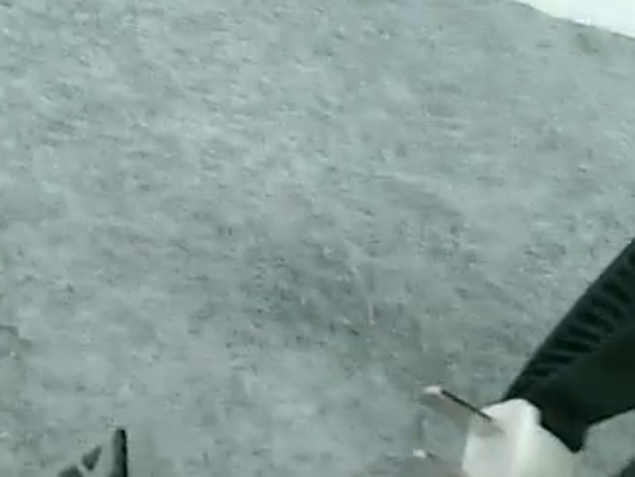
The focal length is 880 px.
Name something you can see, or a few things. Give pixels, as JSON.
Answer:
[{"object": "held plug", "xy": [509, 466]}]

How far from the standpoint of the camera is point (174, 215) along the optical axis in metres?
0.21

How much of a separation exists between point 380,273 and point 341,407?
39 millimetres

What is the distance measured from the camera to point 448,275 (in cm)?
24.0

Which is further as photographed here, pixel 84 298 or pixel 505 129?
pixel 505 129

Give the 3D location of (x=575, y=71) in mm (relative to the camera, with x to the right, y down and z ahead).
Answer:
(84, -55, 311)

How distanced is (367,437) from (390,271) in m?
0.04

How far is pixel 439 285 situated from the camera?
0.24 meters

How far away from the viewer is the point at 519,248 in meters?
0.26

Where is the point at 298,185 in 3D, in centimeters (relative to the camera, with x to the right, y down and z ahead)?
(-0.5, -1.3, 23.0)

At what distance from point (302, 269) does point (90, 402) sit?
6.4 centimetres

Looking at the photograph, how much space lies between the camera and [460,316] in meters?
0.24

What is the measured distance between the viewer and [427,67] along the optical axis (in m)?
0.28

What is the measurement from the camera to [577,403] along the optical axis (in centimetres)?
17.5

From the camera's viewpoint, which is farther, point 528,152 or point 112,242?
point 528,152

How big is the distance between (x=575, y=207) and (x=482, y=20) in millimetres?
70

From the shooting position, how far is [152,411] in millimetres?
185
